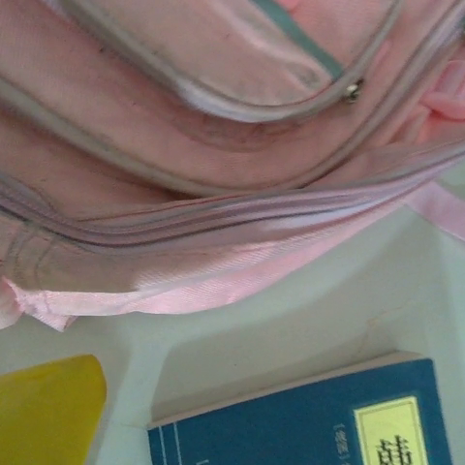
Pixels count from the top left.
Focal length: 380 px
**Question:** Is a rightward move of the pink strap seen at (453, 215) required to bring it in line with the stationary gripper? Return JSON.
**Answer:** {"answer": false}

**Question:** Moving the book seen at (371, 412) horizontally to reach the pink strap seen at (453, 215): right or left? Return JSON.
**Answer:** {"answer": "right"}

**Question:** If the gripper travels 9 centimetres the way it's pointing, do its fingertips stop short of the point level with the book seen at (371, 412)? Return JSON.
**Answer:** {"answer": false}

**Question:** If you start at the book seen at (371, 412) and move toward the pink strap seen at (453, 215) in the picture, do you go down or up? Return JSON.
**Answer:** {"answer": "up"}

